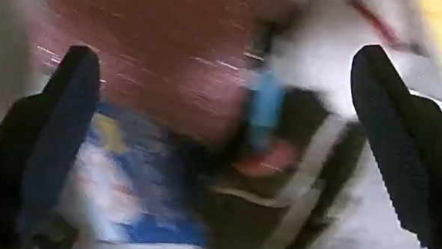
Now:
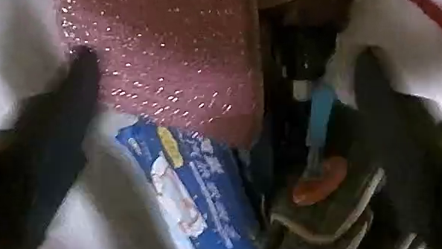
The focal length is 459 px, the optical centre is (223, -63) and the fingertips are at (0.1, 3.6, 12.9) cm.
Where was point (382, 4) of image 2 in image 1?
[329, 10]
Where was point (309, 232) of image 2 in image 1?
[263, 198]
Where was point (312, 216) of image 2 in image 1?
[264, 186]
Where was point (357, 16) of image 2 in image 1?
[307, 18]
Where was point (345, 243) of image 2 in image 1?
[298, 207]
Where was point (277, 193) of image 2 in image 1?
[218, 171]
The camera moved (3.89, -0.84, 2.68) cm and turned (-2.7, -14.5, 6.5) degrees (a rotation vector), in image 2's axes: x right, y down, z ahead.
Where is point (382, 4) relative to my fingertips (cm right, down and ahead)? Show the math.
Match in image 1: (329, 10)
Lens distortion: small
With the camera's turn undone = (329, 10) rotated by (2.7, 14.5, -6.5) degrees = (468, -27)
Shift in x = 468 − 382 = 86 px
Pixels from centre = 468 − 223 = 245 px
Depth = (focal length × move right − pixels from centre × move ahead) ÷ shift = (459 × 3.89 − 245 × 2.68) ÷ 86 = (1785.51 − 656.6) ÷ 86 = 1128.91 ÷ 86 = 13.1 cm
Right of the camera ≈ 4.8 cm
Down from the camera ≈ 2.0 cm
Offset = (right, down, depth) − fingertips = (4.8, 2.0, 13.1) − (0.1, 3.6, 12.9) = (4.7, -1.6, 0.2) cm
Between the fingers? maybe
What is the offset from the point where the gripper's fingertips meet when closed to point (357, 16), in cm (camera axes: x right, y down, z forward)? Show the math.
Match in image 1: (307, 18)
Lens distortion: small
With the camera's turn undone = (307, 18) rotated by (2.7, 14.5, -6.5) degrees = (443, -16)
Shift in x = 443 − 357 = 86 px
Pixels from centre = 443 − 223 = 220 px
Depth = (focal length × move right − pixels from centre × move ahead) ÷ shift = (459 × 3.89 − 220 × 2.68) ÷ 86 = (1785.51 − 589.6) ÷ 86 = 1195.91 ÷ 86 = 13.9 cm
Right of the camera ≈ 4.3 cm
Down from the camera ≈ 2.5 cm
Offset = (right, down, depth) − fingertips = (4.3, 2.5, 13.9) − (0.1, 3.6, 12.9) = (4.2, -1.1, 1.0) cm
Between the fingers? maybe
